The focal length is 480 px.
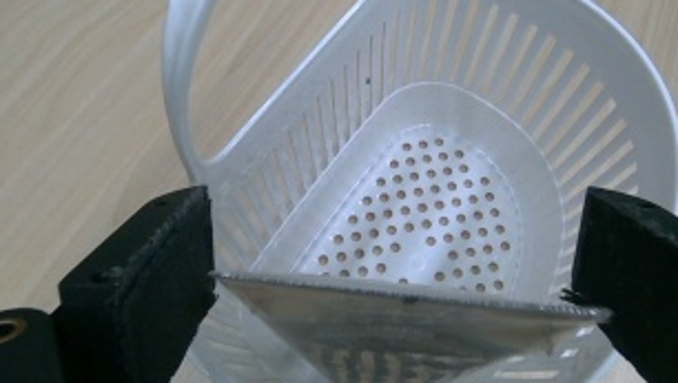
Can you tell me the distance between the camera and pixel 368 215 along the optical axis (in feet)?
0.759

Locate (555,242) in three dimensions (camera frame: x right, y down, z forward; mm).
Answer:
(93, 22, 204)

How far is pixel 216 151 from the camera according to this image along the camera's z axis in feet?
0.817

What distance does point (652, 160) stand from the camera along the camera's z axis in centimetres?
14.1

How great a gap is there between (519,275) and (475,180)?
0.164ft

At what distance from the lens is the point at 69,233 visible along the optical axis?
23.3cm

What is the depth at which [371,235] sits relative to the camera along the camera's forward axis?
0.228 metres

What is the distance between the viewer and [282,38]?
277mm

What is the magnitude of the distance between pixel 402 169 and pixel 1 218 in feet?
0.650

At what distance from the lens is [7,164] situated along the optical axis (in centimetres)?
24.9

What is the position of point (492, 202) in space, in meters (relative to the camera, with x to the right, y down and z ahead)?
(0.075, 0.005, 0.231)

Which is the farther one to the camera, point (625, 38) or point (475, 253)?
point (475, 253)

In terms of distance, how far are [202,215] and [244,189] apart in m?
0.060

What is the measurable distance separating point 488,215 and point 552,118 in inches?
2.25

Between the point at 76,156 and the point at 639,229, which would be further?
the point at 76,156

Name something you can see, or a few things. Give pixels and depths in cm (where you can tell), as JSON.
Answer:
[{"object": "basket", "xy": [548, 105], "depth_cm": 19.1}, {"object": "flat silver packet", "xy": [404, 319]}]

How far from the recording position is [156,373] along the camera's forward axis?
7.5 cm
